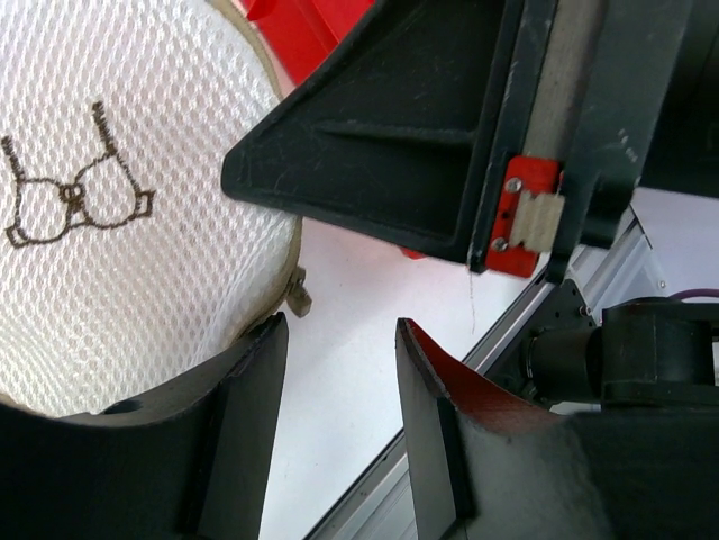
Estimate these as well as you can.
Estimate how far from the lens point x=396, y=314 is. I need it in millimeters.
329 mm
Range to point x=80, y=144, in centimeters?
13.0 cm
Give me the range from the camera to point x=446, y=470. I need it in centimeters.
6.7 cm
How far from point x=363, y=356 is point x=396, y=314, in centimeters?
4.2 cm
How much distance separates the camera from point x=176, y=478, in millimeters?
63 mm
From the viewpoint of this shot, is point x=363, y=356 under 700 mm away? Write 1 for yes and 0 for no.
1
